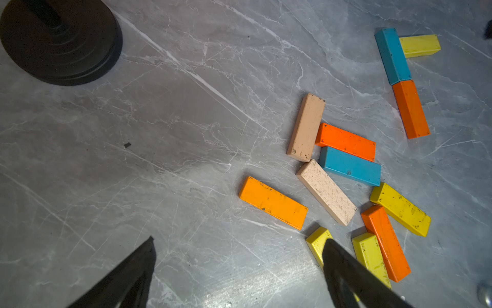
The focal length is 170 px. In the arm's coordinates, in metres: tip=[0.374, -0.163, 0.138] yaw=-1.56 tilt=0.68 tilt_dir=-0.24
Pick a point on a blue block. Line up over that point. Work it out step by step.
Blue block: at (337, 162)
Spot straight below the gripper: (221, 215)
Error right in the picture ≈ 0.156 m
Error up in the picture ≈ 0.062 m
Picture right, in the arm's axes = (cos(yaw), sin(yaw)) = (cos(-1.56), sin(-1.56)) = (0.011, -1.000)
Picture up, in the arm's axes = (-sin(yaw), cos(yaw)) = (1.000, 0.011)
Move = error right × picture right + error up × picture up = 0.156 × (0.011, -1.000) + 0.062 × (1.000, 0.011) = (0.064, -0.155) m
New position = tip + move = (0.374, -0.163) + (0.064, -0.155) = (0.438, -0.318) m
Distance to move = √(0.064² + (-0.155)²) = 0.168 m
Lined up already (within 0.02 m)? 0.168 ≥ 0.02, so no
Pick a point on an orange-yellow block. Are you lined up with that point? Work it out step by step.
Orange-yellow block: at (257, 194)
Spot straight below the gripper: (221, 215)
Error right in the picture ≈ 0.041 m
Error up in the picture ≈ 0.024 m
Picture right, in the arm's axes = (cos(yaw), sin(yaw)) = (cos(-1.56), sin(-1.56)) = (0.011, -1.000)
Picture up, in the arm's axes = (-sin(yaw), cos(yaw)) = (1.000, 0.011)
Move = error right × picture right + error up × picture up = 0.041 × (0.011, -1.000) + 0.024 × (1.000, 0.011) = (0.024, -0.041) m
New position = tip + move = (0.374, -0.163) + (0.024, -0.041) = (0.398, -0.204) m
Distance to move = √(0.024² + (-0.041)²) = 0.048 m
Lined up (within 0.02 m)? 0.048 ≥ 0.02, so no
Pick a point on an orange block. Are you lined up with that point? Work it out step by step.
Orange block: at (375, 216)
Spot straight below the gripper: (221, 215)
Error right in the picture ≈ 0.208 m
Error up in the picture ≈ -0.006 m
Picture right, in the arm's axes = (cos(yaw), sin(yaw)) = (cos(-1.56), sin(-1.56)) = (0.011, -1.000)
Picture up, in the arm's axes = (-sin(yaw), cos(yaw)) = (1.000, 0.011)
Move = error right × picture right + error up × picture up = 0.208 × (0.011, -1.000) + (-0.006) × (1.000, 0.011) = (-0.004, -0.208) m
New position = tip + move = (0.374, -0.163) + (-0.004, -0.208) = (0.370, -0.371) m
Distance to move = √((-0.004)² + (-0.208)²) = 0.208 m
Lined up (within 0.02 m)? 0.208 ≥ 0.02, so no
